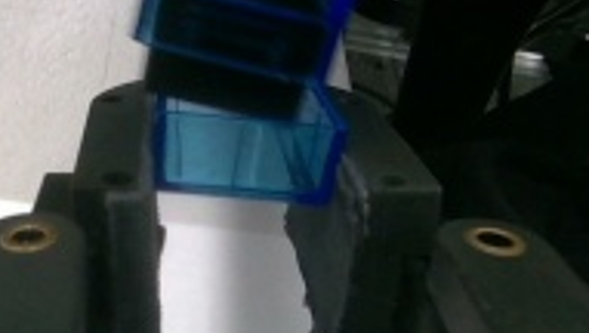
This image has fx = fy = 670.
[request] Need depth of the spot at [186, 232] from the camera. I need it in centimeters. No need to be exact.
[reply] Approximately 23 centimeters
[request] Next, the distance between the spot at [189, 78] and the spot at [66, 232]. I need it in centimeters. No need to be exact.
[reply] Approximately 4 centimeters
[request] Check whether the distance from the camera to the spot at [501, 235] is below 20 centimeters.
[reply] Yes
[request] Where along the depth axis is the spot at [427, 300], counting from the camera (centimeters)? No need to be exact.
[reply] Approximately 9 centimeters
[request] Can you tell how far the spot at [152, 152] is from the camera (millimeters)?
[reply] Approximately 93 millimeters
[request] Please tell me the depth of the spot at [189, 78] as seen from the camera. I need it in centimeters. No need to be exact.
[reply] Approximately 10 centimeters
